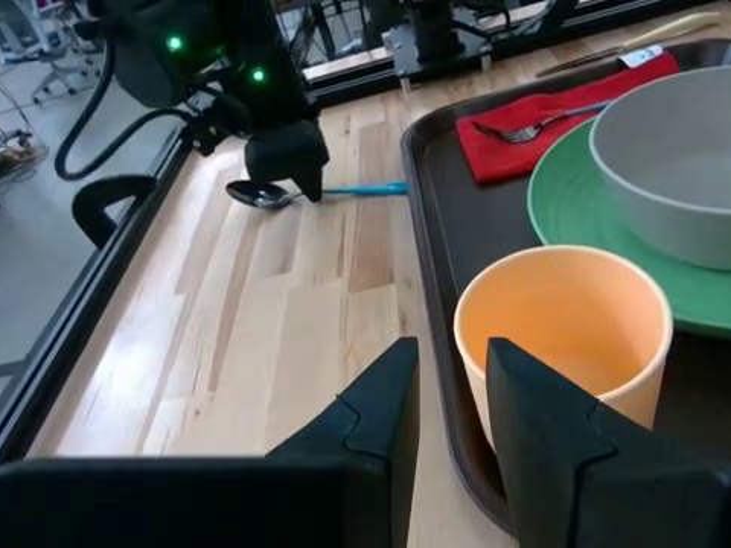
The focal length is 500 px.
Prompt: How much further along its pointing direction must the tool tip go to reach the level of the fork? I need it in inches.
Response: ~15.7 inches

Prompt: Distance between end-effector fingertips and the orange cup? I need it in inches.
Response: ~5.9 inches

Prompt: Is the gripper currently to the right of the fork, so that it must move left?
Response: no

